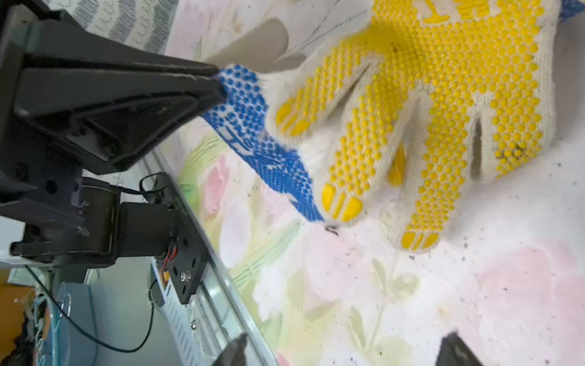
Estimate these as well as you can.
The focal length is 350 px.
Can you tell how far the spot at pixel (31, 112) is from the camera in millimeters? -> 158
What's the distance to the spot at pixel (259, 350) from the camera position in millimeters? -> 331
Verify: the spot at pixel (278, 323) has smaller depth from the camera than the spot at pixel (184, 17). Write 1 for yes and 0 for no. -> 1
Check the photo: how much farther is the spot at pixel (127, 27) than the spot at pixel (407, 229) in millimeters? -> 469
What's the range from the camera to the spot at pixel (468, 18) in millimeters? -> 149
